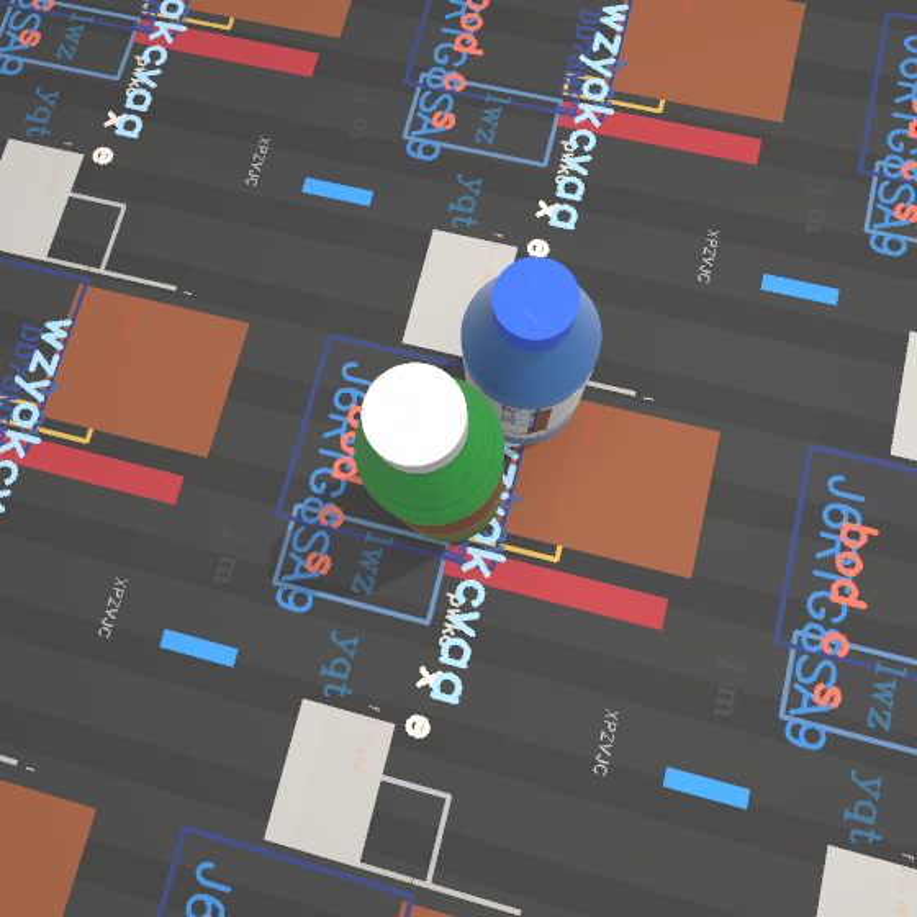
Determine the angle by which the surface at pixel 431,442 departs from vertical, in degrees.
90 degrees
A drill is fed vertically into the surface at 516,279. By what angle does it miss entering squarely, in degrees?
0 degrees
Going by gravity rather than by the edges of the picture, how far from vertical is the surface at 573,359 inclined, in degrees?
31 degrees
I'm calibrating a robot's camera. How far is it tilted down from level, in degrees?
79 degrees
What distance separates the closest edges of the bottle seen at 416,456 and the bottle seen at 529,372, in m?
0.008 m
